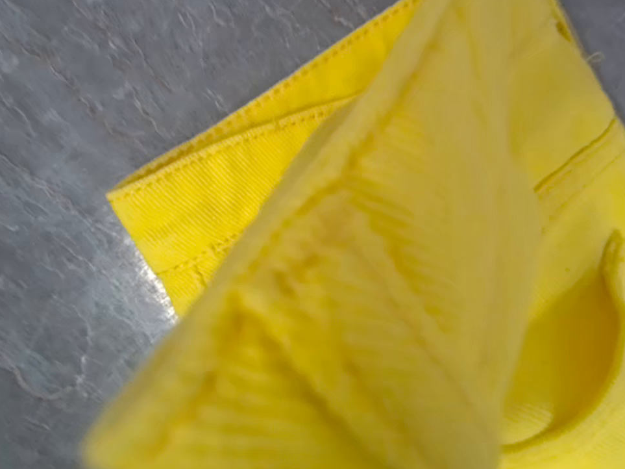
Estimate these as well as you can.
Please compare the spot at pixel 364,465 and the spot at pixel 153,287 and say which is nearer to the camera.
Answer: The spot at pixel 364,465
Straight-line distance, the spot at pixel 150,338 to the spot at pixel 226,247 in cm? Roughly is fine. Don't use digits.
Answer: Five centimetres
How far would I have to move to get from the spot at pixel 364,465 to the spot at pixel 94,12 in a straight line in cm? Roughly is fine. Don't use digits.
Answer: Seventeen centimetres
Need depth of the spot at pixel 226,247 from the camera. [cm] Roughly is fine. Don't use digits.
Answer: Seventeen centimetres
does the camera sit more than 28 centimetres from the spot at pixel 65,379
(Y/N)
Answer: N
